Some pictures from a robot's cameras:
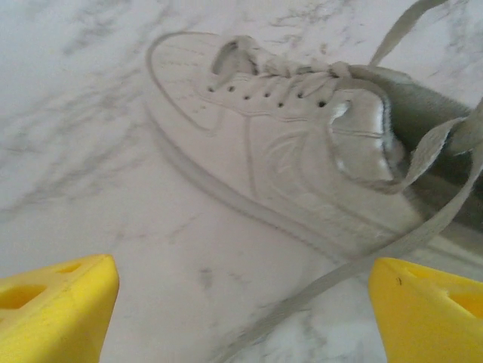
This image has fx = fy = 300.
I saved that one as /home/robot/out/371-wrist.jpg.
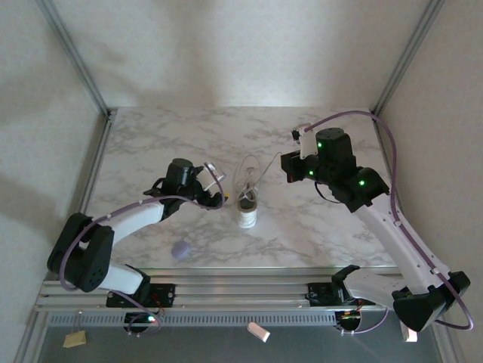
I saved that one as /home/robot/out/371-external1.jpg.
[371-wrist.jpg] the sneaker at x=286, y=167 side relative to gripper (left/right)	Right.
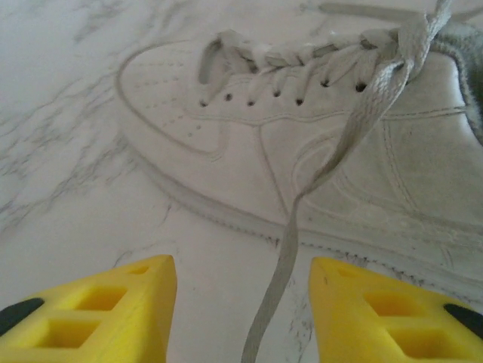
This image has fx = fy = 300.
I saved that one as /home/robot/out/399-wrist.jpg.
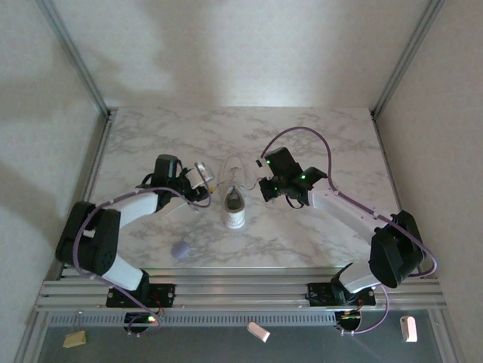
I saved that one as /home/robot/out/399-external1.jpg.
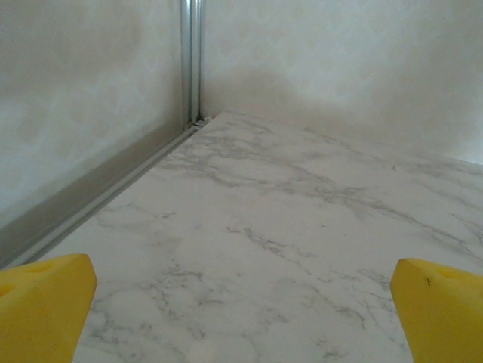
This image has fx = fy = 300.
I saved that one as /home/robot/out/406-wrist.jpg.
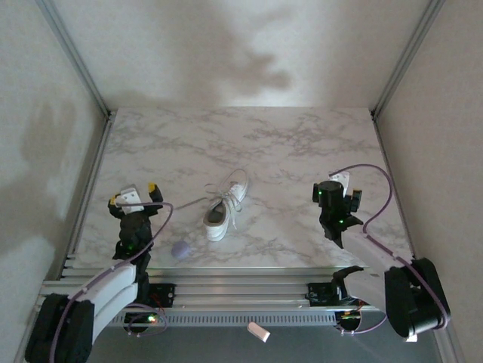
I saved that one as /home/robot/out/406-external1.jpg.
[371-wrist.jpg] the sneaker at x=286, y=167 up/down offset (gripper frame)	Up by 0.3cm.
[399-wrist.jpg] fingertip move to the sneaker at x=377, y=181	Right by 4.7cm; up by 2.1cm; forward by 2.3cm.
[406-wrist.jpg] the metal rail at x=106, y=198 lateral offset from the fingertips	Left by 17.2cm.
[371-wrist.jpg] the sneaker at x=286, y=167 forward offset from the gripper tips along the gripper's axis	6.8cm.
